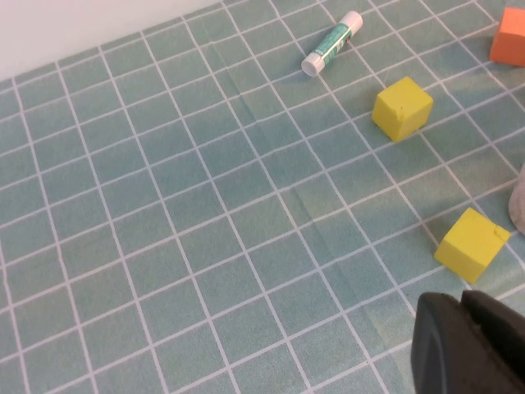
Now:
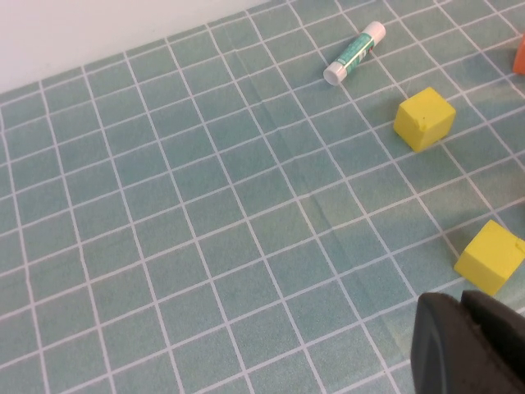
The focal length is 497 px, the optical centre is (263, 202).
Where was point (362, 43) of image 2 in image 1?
[340, 33]
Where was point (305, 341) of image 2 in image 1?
[288, 334]
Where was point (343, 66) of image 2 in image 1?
[320, 56]
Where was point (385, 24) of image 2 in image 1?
[362, 13]
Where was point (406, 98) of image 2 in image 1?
[384, 88]
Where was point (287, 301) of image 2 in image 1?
[269, 295]
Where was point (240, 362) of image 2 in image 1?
[223, 357]
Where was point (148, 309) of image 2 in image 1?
[128, 307]
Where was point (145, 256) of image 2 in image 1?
[125, 254]
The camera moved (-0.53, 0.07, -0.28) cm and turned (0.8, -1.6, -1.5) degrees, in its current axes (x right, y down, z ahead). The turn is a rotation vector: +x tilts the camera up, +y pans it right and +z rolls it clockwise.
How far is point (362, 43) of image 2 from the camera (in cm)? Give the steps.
Same point in image 1: (340, 33)
Lens distortion: small
Without the rotation = (340, 33) rotated by (-0.8, 1.6, 1.5) degrees = (358, 42)
Disparity in x = 358 - 362 = -4 px, too small to triangulate
Depth: about 51.6 cm
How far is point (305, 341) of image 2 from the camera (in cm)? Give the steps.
Same point in image 1: (288, 334)
Lens distortion: small
Without the rotation = (288, 334) rotated by (-0.8, 1.6, 1.5) degrees = (298, 342)
Disparity in x = 298 - 305 = -7 px, too small to triangulate
Depth: about 38.4 cm
